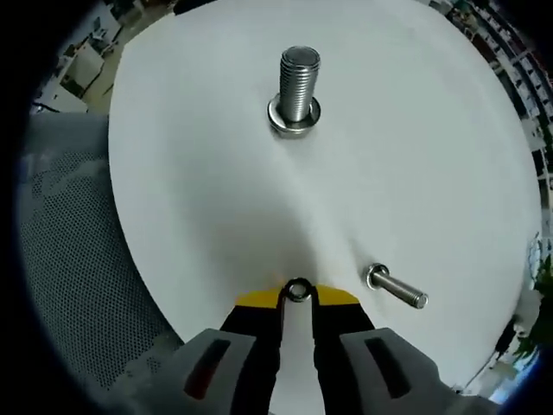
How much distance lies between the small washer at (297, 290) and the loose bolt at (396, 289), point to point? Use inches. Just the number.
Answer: 2.7
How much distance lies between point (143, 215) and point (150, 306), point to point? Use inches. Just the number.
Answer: 3.4
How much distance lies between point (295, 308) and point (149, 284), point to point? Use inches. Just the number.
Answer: 5.1
